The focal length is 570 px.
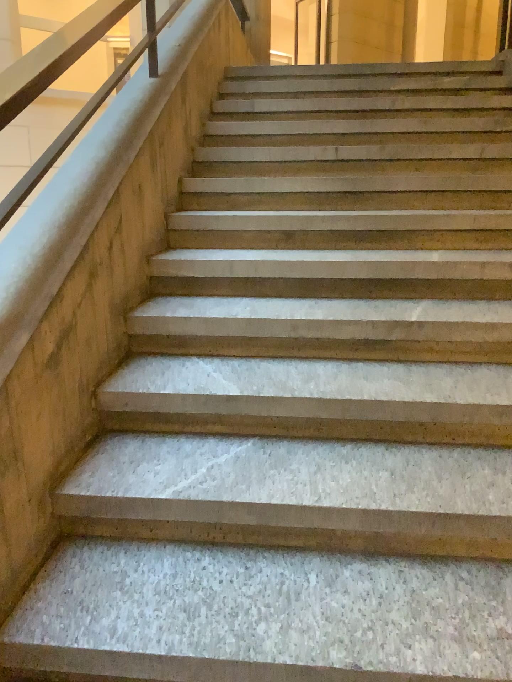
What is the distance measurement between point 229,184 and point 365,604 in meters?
2.15

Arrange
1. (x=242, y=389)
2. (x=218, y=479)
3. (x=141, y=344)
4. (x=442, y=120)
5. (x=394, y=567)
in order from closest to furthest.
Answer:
(x=394, y=567) < (x=218, y=479) < (x=242, y=389) < (x=141, y=344) < (x=442, y=120)

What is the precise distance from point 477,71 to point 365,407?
338 cm

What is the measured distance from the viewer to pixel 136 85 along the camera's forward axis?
2.71 m

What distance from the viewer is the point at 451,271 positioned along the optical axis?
2.14 m

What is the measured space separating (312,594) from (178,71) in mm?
2519

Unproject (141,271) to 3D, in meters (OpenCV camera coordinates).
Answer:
(-0.44, -0.24, 2.20)

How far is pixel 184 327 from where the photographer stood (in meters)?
2.02

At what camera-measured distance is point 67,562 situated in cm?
139

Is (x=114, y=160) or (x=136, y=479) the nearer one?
(x=136, y=479)

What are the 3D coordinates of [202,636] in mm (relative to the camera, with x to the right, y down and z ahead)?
(-108, 625, 1170)

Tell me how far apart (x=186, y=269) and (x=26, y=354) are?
3.25ft

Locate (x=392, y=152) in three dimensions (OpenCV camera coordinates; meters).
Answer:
(0.73, -0.96, 3.01)

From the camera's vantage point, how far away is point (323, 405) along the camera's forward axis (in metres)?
1.65

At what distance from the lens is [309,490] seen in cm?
142

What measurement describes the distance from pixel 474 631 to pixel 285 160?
2453 mm

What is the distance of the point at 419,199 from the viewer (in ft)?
8.77

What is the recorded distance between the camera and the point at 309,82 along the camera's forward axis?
12.6 feet

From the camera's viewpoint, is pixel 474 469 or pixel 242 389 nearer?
pixel 474 469

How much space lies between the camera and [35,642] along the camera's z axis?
3.82ft

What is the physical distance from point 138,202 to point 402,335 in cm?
110

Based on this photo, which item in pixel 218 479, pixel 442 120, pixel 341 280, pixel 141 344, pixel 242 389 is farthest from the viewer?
pixel 442 120

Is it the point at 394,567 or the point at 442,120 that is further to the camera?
the point at 442,120
